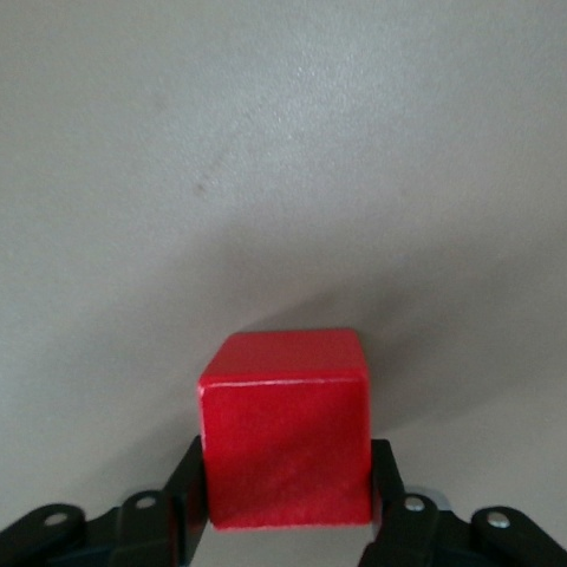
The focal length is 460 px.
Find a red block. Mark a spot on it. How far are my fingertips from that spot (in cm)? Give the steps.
Where the fingertips would meet: pixel (291, 461), depth ≈ 16.4 cm
Red block: pixel (284, 395), depth ≈ 12.9 cm
Forward = object depth - fingertip depth = 12.9 - 16.4 = -3.5 cm
Right of the fingertips ≈ 0.0 cm
Down from the fingertips ≈ -3.2 cm
Straight-line distance = √(forward² + right² + down²) = √((-3.5)² + 0.0² + (-3.2)²) = 4.7 cm
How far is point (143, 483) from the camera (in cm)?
17.7
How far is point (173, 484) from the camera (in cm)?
12.6
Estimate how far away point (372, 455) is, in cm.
14.2
